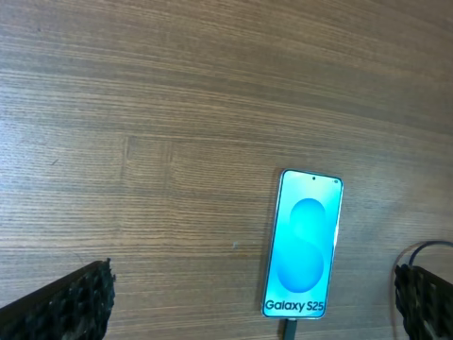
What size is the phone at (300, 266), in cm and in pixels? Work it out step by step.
Physical size ~ 14.4 cm
Edge pixels: (293, 317), (313, 173)
Size in pixels = sqrt((313 - 293)**2 + (317 - 173)**2) = 145 px
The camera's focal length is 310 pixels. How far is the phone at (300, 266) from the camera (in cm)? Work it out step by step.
Depth = focal length * physical size / size in pixels = 310 * 14.4 / 145 = 30.8 cm
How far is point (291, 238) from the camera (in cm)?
30.3
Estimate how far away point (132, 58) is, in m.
0.27
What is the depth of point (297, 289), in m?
0.30
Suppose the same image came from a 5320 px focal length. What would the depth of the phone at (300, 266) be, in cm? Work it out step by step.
Depth = focal length * physical size / size in pixels = 5320 * 14.4 / 145 = 528.3 cm
